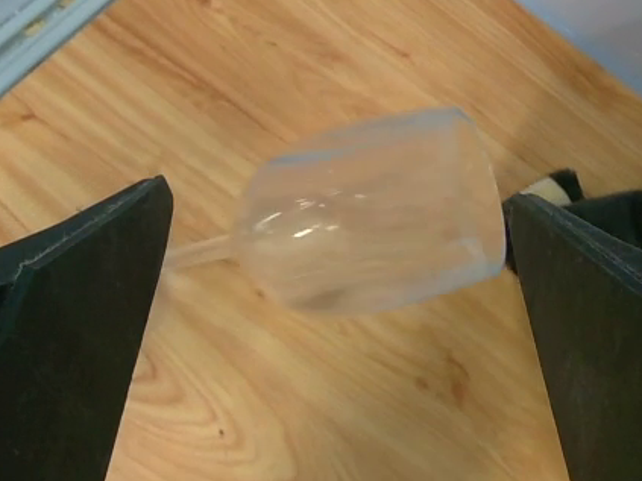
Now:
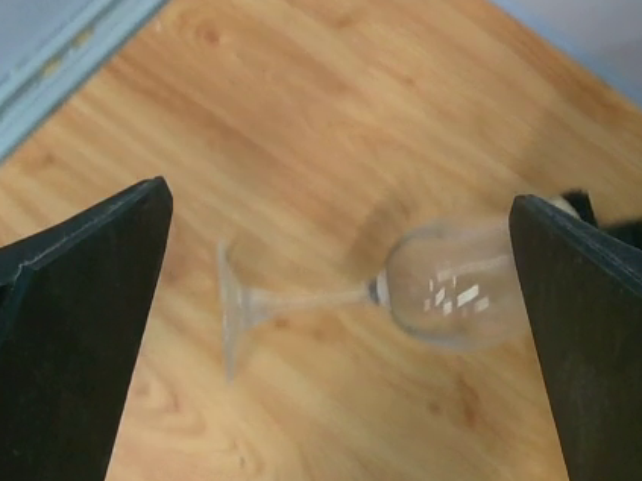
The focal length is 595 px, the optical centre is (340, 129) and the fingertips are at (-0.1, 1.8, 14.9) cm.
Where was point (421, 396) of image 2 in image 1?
[408, 372]
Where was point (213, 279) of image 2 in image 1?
[196, 244]
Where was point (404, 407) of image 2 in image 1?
[391, 382]
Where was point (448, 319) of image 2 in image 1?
[438, 293]
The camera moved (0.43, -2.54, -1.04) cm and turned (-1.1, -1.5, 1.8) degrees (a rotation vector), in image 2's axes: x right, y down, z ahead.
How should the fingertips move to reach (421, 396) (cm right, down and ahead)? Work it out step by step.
In image 1: (408, 372)
Lens distortion: small
Corrected for the turn = (408, 372) rotated by (1.1, 1.5, -1.8) degrees = (431, 357)
Disparity in y = 357 - 396 = -39 px
Pixels from centre = 357 - 129 = 228 px
Depth = (focal length · move down - pixels from centre · move ahead) / disparity = (595 · (-2.54) - 228 · (-1.04)) / (-39) = (-1511.3 - (-237.12)) / (-39) = -1274.18 / (-39) = 32.7 cm
Right of the camera ≈ 4.5 cm
Down from the camera ≈ 14.8 cm
Offset = (right, down, depth) - fingertips = (4.5, 14.8, 32.7) - (-0.1, 1.8, 14.9) = (4.6, 13.0, 17.8) cm
Between the fingers? no
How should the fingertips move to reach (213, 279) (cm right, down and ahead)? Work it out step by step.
In image 1: (196, 244)
Lens distortion: small
Corrected for the turn = (196, 244) rotated by (1.1, 1.5, -1.8) degrees = (216, 236)
Disparity in y = 236 - 279 = -43 px
Pixels from centre = 236 - 129 = 107 px
Depth = (focal length · move down - pixels from centre · move ahead) / disparity = (595 · (-2.54) - 107 · (-1.04)) / (-43) = (-1511.3 - (-111.28)) / (-43) = -1400.02 / (-43) = 32.6 cm
Right of the camera = (x - centre x) · depth / focal length = (213 - 340) · 32.6 / 595 = -7.0 cm
Down from the camera = (y - centre y) · depth / focal length = (279 - 129) · 32.6 / 595 = 8.2 cm
Offset = (right, down, depth) - fingertips = (-7.0, 8.2, 32.6) - (-0.1, 1.8, 14.9) = (-6.9, 6.4, 17.7) cm
Between the fingers? no
